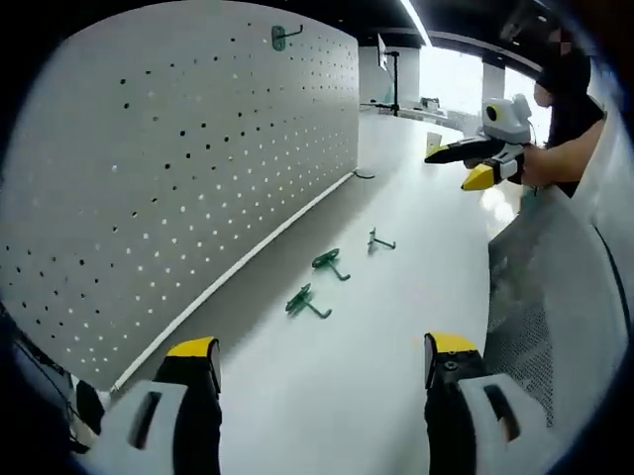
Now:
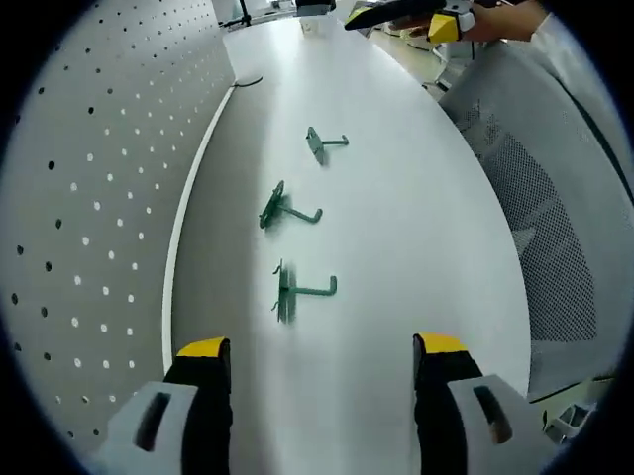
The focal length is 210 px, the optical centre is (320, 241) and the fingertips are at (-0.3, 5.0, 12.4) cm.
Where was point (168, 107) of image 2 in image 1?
[289, 159]
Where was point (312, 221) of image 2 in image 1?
[341, 279]
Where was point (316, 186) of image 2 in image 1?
[357, 264]
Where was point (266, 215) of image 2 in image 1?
[319, 261]
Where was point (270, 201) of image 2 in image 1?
[325, 255]
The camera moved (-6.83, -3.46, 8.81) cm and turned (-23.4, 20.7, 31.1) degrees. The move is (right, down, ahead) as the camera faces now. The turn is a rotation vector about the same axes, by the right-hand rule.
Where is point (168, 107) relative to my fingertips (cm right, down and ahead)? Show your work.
Same point in image 1: (289, 159)
Lens distortion: too large to triangulate
Estimated depth: about 14.2 cm
Right of the camera: about -15.9 cm
Down from the camera: about -14.2 cm
From the fingertips = (right, down, depth) - fingertips = (-15.9, -14.2, 14.2) - (-0.3, 5.0, 12.4) = (-15.6, -19.2, 1.8) cm
Would closing now pinch that exact spot? no
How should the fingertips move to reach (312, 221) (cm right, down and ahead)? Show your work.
Same point in image 1: (341, 279)
Lens distortion: small
Corrected for the turn = (341, 279) rotated by (23.4, -20.7, -31.1) degrees = (260, 199)
Disparity in x = 260 - 312 = -52 px
Pixels from centre = 260 - 320 = -60 px
Depth = (focal length * move right - pixels from centre * move ahead) / disparity = (210 * (-6.83) - (-60) * 8.81) / (-52) = (-1434.3 - (-528.6)) / (-52) = -905.7 / (-52) = 17.4 cm
Right of the camera = (x - centre x) * depth / focal length = (312 - 320) * 17.4 / 210 = -0.7 cm
Down from the camera = (y - centre y) * depth / focal length = (221 - 241) * 17.4 / 210 = -1.7 cm
From the fingertips = (right, down, depth) - fingertips = (-0.7, -1.7, 17.4) - (-0.3, 5.0, 12.4) = (-0.4, -6.7, 5.0) cm
Would closing now pinch that exact spot? no
